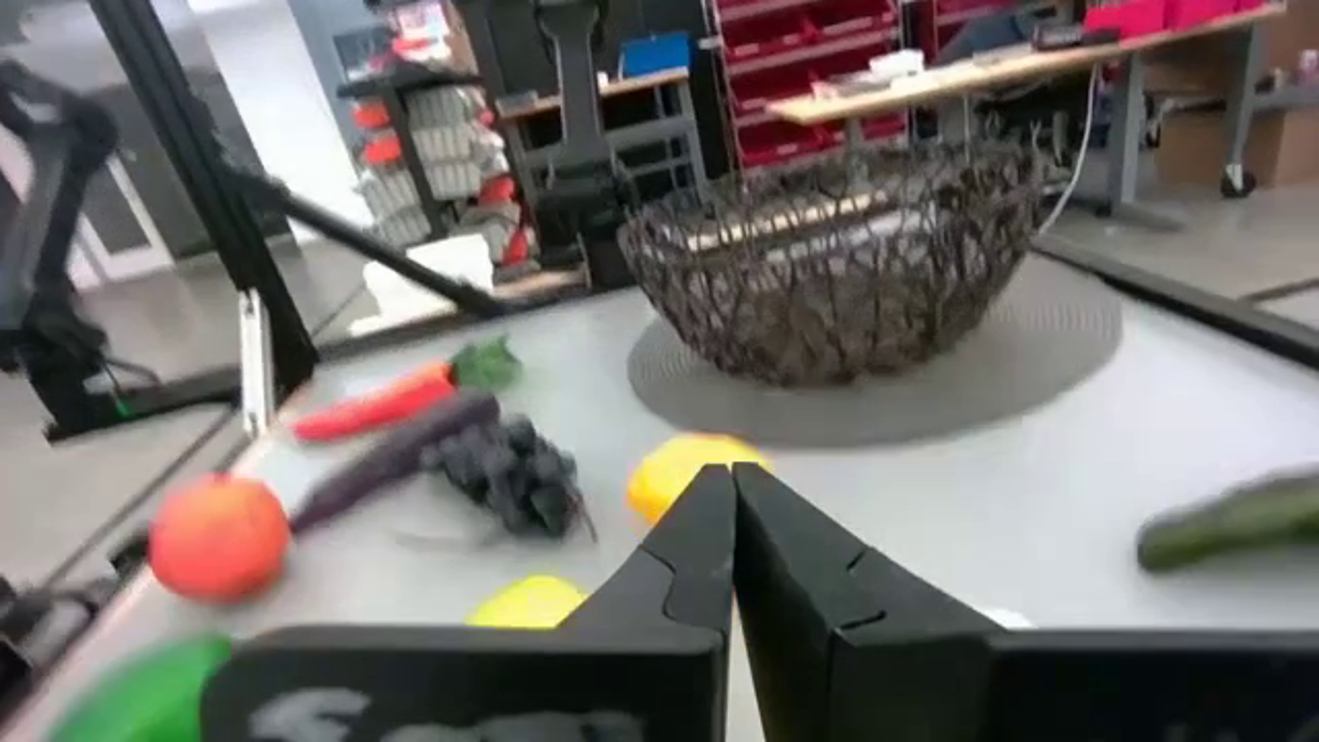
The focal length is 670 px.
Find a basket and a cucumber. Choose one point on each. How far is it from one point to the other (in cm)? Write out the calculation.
Basket: at (821, 275), depth ≈ 38.1 cm
Cucumber: at (1262, 516), depth ≈ 25.5 cm
Gap in the image plane ≈ 18.0 cm
Depth gap = 38.1 − 25.5 = 12.6 cm
Straight-line distance = √(gap in the image plane² + depth gap²) = √(18.0² + 12.6²) = 22.0 cm
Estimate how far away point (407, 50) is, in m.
2.673
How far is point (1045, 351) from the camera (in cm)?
43.4
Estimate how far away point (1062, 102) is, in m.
2.774
